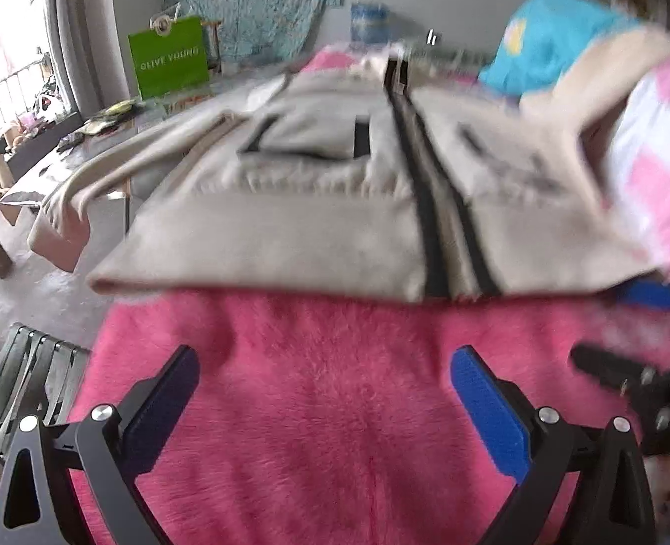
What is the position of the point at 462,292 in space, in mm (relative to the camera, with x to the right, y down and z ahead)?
(66, 10, 150)

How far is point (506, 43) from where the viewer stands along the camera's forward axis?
0.477 m

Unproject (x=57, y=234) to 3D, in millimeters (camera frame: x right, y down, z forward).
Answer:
(-345, -46, 266)

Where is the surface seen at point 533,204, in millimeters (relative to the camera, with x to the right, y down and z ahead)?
(146, -48, 189)

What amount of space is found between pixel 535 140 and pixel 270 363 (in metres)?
0.358

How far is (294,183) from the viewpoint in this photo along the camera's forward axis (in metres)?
0.186

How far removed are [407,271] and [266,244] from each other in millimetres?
74

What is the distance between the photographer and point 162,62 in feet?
1.856

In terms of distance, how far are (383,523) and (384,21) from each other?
1940mm

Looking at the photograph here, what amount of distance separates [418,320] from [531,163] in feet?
0.703

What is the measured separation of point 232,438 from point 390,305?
9.7cm

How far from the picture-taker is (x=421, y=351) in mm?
140

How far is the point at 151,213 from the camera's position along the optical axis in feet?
0.582

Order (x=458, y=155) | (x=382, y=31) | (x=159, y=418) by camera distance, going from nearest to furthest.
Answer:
(x=159, y=418) < (x=458, y=155) < (x=382, y=31)

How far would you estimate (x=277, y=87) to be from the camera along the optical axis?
36.6 cm

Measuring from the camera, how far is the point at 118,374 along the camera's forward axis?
111mm

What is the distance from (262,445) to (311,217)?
12.0 cm

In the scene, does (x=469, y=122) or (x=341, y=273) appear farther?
(x=469, y=122)

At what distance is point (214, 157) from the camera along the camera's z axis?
0.696 feet

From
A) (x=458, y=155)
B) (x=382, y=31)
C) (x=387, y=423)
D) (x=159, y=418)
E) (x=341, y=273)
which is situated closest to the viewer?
(x=159, y=418)

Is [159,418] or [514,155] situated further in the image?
[514,155]

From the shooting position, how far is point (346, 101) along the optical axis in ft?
1.050

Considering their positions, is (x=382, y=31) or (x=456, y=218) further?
(x=382, y=31)
